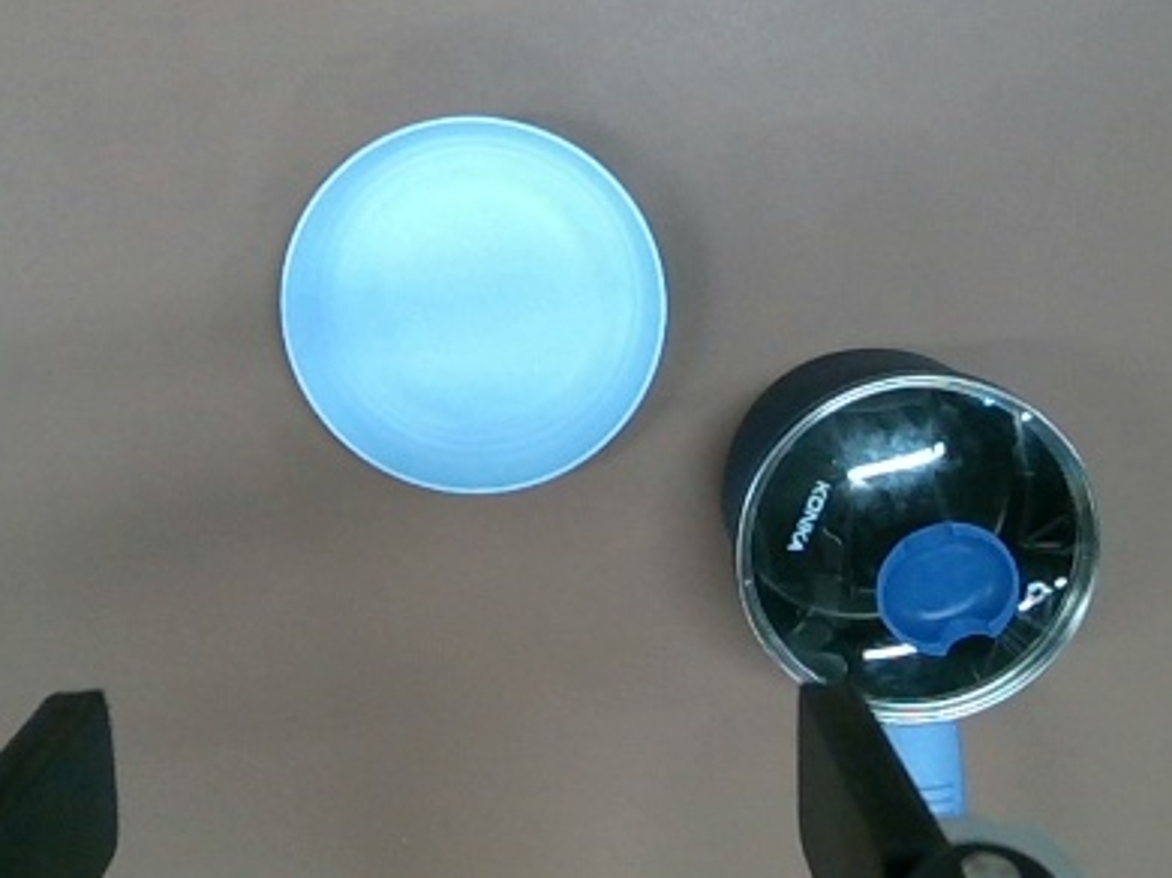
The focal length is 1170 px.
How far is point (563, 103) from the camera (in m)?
0.609
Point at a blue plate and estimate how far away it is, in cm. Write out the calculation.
Location: (470, 305)
Edge pixels: (280, 306), (668, 306)
Size in the image = 668 − 280 = 388 px
Actual size ≈ 20.0 cm
Distance = focal length × actual size / size in the image = 1170 × 20.0 / 388 = 60.3 cm
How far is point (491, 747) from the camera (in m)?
0.653
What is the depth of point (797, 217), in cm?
61.1
